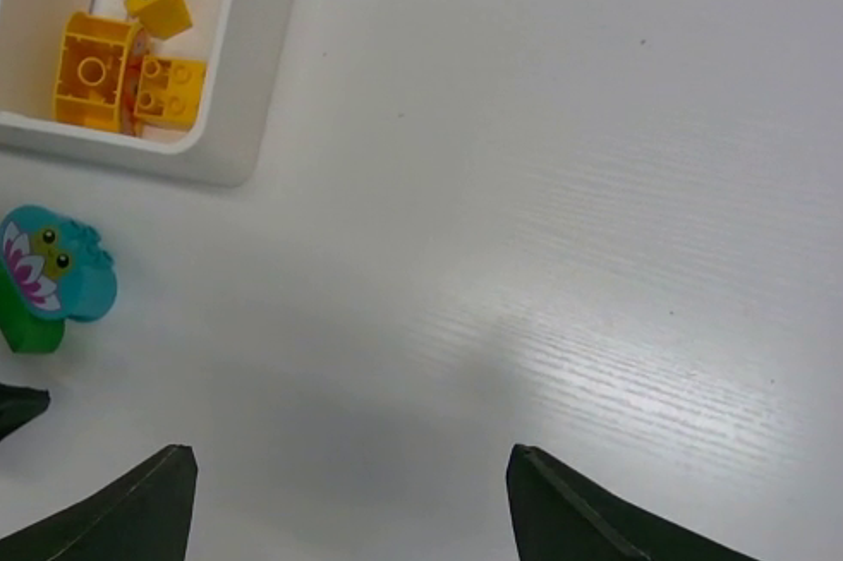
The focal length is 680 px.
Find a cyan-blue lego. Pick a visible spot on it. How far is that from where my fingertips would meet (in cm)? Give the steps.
Where the fingertips would meet: at (350, 458), depth ≈ 14.9 cm
Cyan-blue lego: at (59, 265), depth ≈ 34.6 cm
Ahead = object depth - fingertip depth = 34.6 - 14.9 = 19.7 cm
Right of the fingertips ≈ -15.3 cm
Down from the fingertips ≈ -7.0 cm
Straight-line distance = sqrt(ahead^2 + right^2 + down^2) = sqrt(19.7^2 + (-15.3)^2 + (-7.0)^2) = 25.9 cm
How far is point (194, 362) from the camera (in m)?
0.364
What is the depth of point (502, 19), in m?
0.334
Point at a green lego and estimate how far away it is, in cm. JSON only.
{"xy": [31, 335], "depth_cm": 35.2}
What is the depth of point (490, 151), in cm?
33.6
